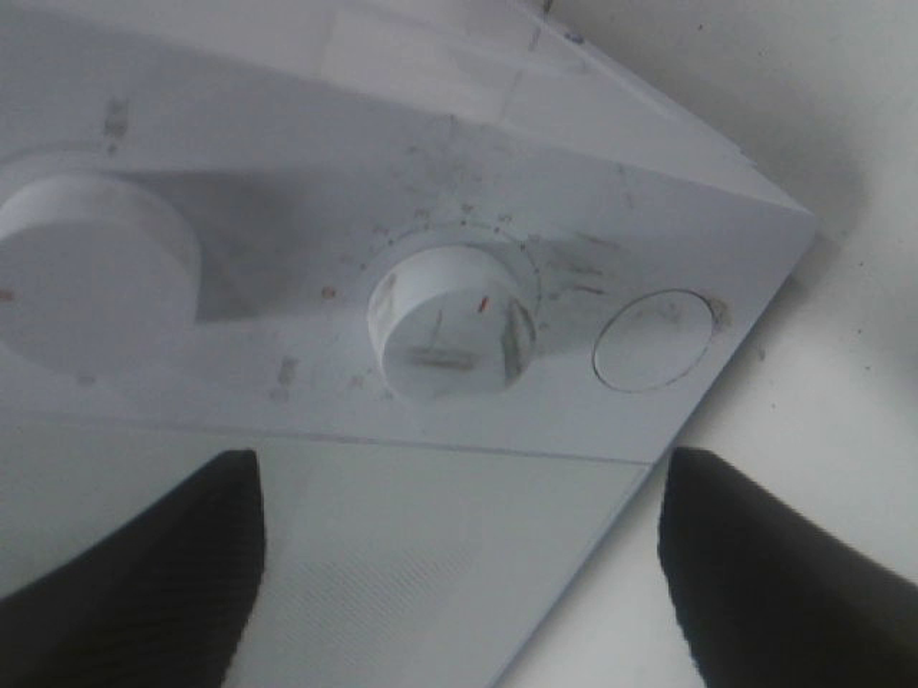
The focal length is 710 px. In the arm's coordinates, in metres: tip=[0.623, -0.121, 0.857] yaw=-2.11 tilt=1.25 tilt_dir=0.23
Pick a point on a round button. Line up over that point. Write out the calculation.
Round button: pixel (657, 337)
Spot straight below the gripper: (902, 532)
Offset right in the picture ≈ -0.028 m
Offset up in the picture ≈ 0.051 m
Picture right, in the arm's axes = (cos(yaw), sin(yaw)) = (cos(-2.11), sin(-2.11)) = (-0.513, -0.858)
Picture up, in the arm's axes = (-sin(yaw), cos(yaw)) = (0.858, -0.513)
Move = offset right · picture right + offset up · picture up = -0.028 · (-0.513, -0.858) + 0.051 · (0.858, -0.513) = (0.058, -0.002) m
Target = tip + move = (0.623, -0.121) + (0.058, -0.002) = (0.681, -0.123) m
Distance to move = √(0.058² + (-0.002)²) = 0.058 m
Lined up already (within 0.02 m)? 0.058 ≥ 0.02, so no
